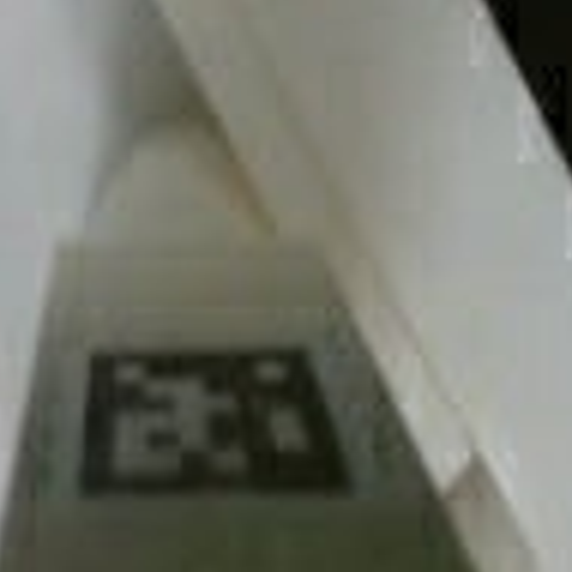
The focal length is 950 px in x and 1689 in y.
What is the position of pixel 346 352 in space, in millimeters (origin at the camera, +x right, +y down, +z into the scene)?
(5, 3, 90)

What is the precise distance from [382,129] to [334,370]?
3.1cm

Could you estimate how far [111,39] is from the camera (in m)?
0.14

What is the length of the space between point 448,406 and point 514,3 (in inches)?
1.50

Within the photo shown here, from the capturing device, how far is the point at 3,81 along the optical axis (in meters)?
0.14

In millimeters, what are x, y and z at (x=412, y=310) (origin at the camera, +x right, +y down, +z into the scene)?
(15, 2, 119)

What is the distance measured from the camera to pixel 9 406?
0.471ft

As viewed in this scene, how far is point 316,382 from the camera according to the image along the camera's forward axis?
3.38 inches

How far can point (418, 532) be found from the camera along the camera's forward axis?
0.07 m

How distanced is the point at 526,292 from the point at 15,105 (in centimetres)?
7.1

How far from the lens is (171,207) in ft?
0.42

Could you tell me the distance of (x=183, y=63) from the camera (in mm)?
136

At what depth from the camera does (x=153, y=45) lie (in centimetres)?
13.6

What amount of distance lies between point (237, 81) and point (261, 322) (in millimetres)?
24

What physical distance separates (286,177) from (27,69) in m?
0.04

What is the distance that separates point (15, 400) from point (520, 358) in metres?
0.07

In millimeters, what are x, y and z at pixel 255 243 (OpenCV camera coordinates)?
(-3, -3, 108)

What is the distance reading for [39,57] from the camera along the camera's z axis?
0.13 meters
